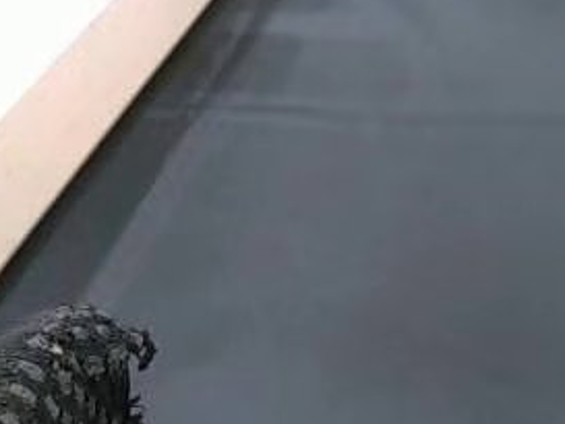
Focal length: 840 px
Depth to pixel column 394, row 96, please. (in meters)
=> Approx. 0.325 meters
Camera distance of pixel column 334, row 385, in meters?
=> Approx. 0.227 meters
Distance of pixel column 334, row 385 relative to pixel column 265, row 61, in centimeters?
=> Approx. 16.9 centimeters
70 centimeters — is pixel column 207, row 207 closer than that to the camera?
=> Yes
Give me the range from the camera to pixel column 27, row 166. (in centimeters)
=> Approx. 27.2 centimeters
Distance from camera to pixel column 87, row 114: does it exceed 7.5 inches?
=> Yes
